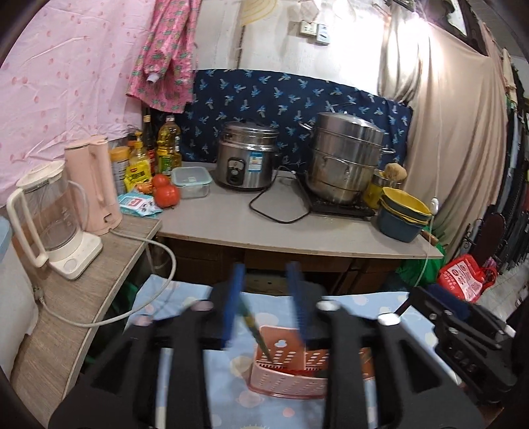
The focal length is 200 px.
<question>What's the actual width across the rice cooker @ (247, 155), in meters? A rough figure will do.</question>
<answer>about 0.22 meters</answer>
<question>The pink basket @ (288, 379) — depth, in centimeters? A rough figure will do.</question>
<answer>about 17 centimeters</answer>
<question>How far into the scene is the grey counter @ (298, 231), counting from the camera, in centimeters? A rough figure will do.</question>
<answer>about 62 centimeters</answer>
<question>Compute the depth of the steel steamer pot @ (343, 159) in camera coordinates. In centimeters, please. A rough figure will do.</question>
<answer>about 64 centimeters</answer>
